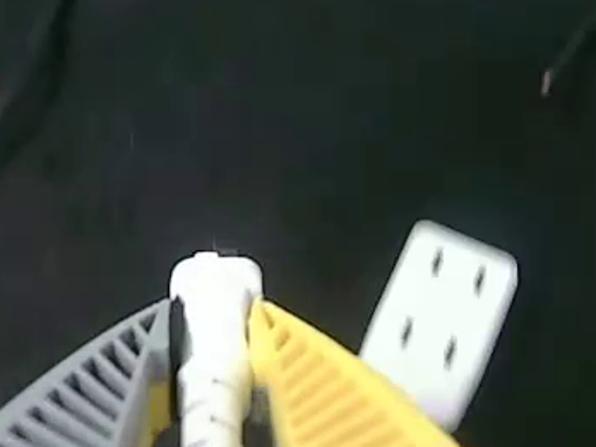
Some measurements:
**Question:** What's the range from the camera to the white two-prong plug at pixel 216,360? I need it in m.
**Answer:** about 0.120m

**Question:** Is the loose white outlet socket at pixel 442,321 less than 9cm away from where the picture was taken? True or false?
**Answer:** false

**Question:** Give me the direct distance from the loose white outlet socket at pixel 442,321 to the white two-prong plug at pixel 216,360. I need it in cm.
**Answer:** about 10.7cm

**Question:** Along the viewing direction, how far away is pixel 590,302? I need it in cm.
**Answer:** about 23.6cm

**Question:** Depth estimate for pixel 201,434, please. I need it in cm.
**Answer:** about 11.3cm

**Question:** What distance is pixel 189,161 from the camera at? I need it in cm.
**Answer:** about 24.2cm

